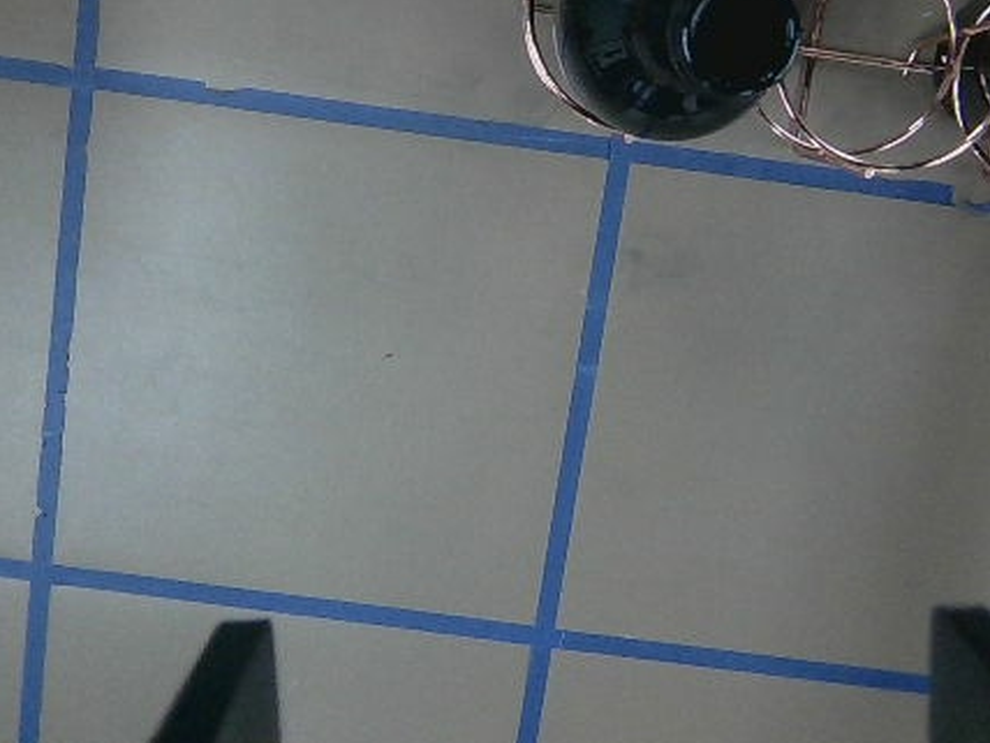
EE-frame vertical error the bottle at (x=678, y=21):
Up: 9.9 cm
depth at the bottle at (x=678, y=21):
23.2 cm
side shift to align with the bottle at (x=678, y=21):
Right: 2.3 cm
